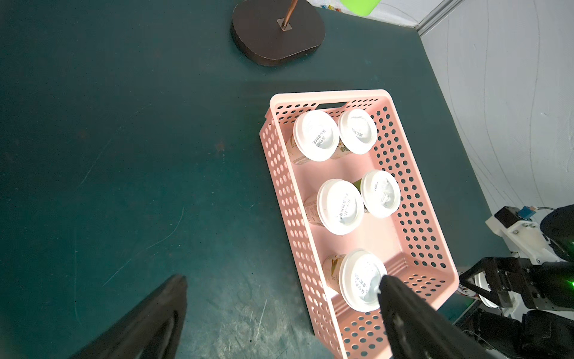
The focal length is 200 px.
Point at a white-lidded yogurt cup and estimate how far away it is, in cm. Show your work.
Position in the image: (333, 207)
Edge pixels: (318, 190), (354, 228)
Size in pixels = sqrt((354 - 318)^2 + (228 - 190)^2) = 52 px
Real size: about 7.0 cm
Distance = focal length * real size / size in pixels = 200 * 7.0 / 52 = 26.9 cm
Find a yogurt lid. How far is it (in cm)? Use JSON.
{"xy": [357, 129], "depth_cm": 32.7}
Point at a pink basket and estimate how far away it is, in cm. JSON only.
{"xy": [405, 240], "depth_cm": 39.2}
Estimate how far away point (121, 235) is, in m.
0.234
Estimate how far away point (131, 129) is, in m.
0.263
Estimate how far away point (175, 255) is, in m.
0.251
